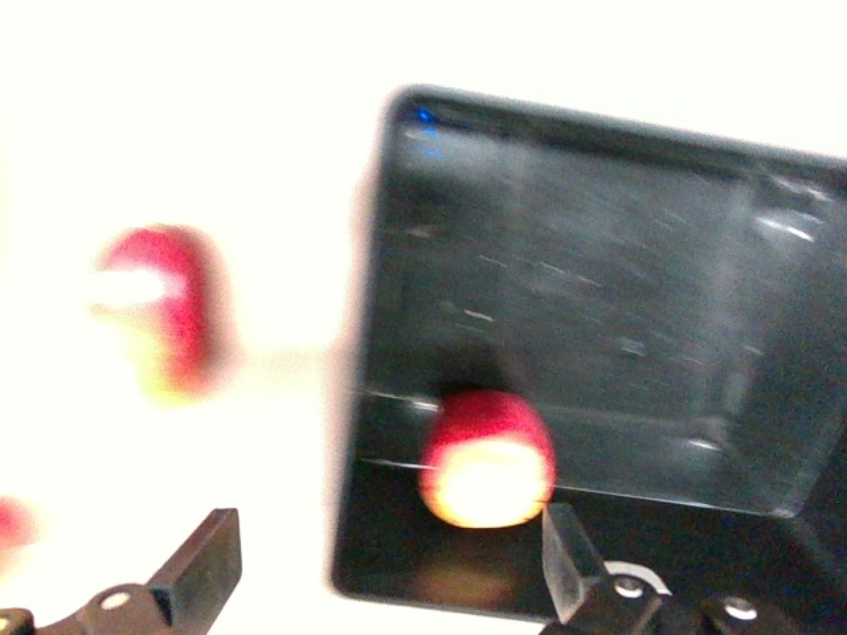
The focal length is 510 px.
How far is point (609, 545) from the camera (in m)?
0.324
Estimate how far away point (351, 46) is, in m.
0.253
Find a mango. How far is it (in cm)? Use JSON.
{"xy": [166, 324], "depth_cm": 25.7}
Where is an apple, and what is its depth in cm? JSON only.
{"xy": [486, 457], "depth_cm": 27.9}
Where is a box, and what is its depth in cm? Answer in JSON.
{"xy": [741, 438], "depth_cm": 33.7}
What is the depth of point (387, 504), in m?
0.319
